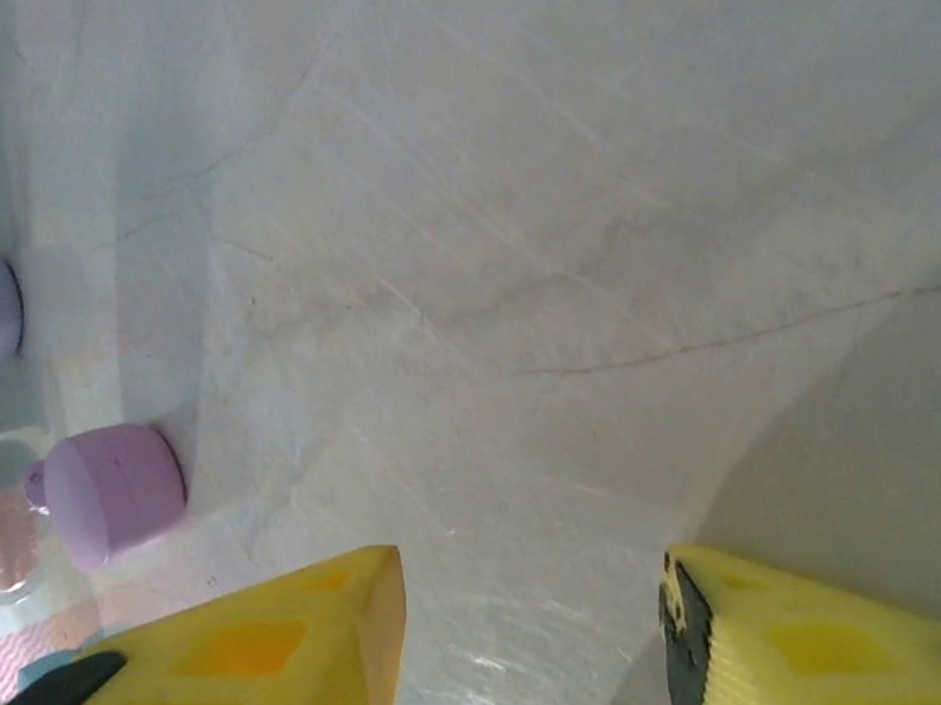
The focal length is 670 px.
The side of the gripper that the lavender earbud located at (108, 489) is on is the left.
Measured along the approach axis, the fingertips are short of the lavender earbud located at (108, 489) by 7.8 cm.
